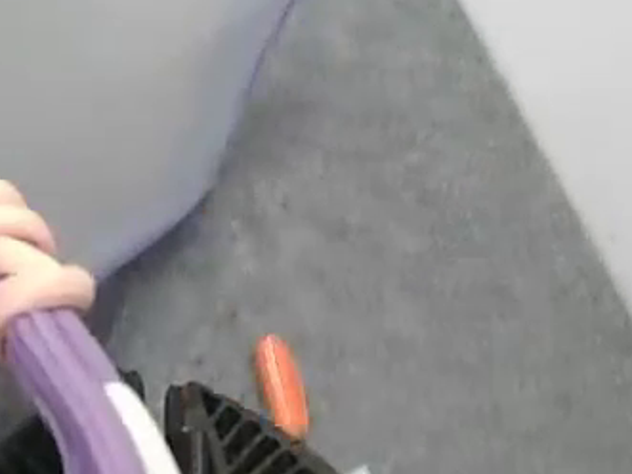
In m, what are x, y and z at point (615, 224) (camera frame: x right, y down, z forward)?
(0.171, -0.007, 0.514)

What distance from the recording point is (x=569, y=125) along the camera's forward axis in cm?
51.7

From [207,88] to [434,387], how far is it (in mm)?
185

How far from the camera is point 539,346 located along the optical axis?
460 millimetres

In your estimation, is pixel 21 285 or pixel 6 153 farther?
pixel 6 153

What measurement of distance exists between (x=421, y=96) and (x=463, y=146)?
1.44 inches

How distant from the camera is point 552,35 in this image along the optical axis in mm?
510

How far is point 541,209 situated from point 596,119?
58mm

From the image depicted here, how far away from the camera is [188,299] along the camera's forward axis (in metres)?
0.348

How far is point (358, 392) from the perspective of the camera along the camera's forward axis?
37.9cm

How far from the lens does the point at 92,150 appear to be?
9.71 inches

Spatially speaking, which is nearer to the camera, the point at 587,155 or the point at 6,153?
the point at 6,153

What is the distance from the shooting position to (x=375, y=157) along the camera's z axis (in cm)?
44.7

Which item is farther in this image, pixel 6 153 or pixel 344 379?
pixel 344 379

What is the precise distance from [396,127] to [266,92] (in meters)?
0.082

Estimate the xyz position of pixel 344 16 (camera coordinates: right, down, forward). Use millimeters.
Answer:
(15, -121, 478)

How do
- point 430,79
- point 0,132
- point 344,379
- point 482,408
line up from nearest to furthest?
1. point 0,132
2. point 344,379
3. point 482,408
4. point 430,79

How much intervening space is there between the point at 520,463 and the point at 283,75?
21.9 centimetres

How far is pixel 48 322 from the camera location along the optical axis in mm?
104

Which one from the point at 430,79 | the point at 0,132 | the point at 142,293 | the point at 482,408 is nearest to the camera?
the point at 0,132

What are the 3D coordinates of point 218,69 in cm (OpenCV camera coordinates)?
(-3.5, -6.0, 30.7)

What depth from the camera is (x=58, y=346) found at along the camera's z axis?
0.102m

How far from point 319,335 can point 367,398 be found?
0.113ft
